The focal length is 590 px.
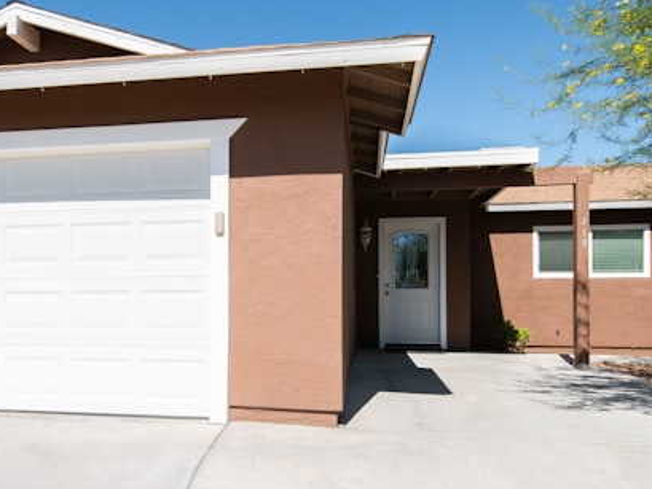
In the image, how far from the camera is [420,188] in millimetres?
9323

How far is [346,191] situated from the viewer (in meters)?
6.11

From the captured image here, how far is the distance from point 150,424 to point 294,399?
4.05 ft

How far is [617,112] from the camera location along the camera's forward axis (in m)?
6.34

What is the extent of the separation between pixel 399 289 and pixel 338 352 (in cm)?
628

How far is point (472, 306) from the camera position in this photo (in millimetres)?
11282

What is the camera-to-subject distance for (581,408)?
618 centimetres

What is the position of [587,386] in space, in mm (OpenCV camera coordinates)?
(3121, 1783, 7544)

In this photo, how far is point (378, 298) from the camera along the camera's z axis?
1093cm

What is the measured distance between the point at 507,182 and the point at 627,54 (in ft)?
10.9

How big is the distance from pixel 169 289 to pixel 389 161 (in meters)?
4.63

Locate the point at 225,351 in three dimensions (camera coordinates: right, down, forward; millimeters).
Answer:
(-872, 923, 4854)

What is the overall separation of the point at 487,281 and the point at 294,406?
7.16 meters

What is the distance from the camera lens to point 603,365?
9.60 metres

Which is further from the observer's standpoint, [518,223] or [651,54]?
[518,223]

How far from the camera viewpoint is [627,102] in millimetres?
6193

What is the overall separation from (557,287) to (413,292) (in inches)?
101

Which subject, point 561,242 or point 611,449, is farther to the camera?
point 561,242

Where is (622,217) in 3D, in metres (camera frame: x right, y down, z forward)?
(5.17, -0.40, 11.34)

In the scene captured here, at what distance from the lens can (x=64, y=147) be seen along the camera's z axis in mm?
5027
